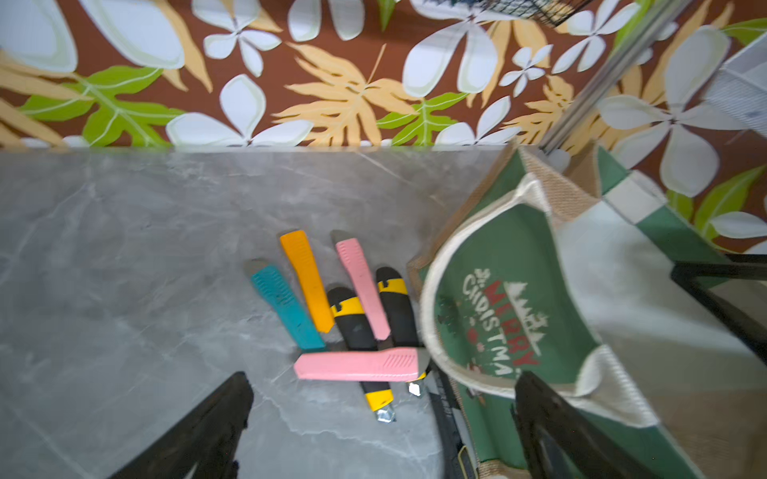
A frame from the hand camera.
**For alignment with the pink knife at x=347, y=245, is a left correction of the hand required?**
yep

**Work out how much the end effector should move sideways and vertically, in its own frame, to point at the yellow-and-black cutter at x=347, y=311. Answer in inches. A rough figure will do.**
2 inches left, 6 inches down

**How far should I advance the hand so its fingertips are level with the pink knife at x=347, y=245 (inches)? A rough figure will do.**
about 11 inches

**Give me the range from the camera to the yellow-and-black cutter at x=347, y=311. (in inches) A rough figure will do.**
about 14 inches

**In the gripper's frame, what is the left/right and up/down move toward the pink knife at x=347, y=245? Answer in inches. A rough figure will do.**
2 inches left, 4 inches down

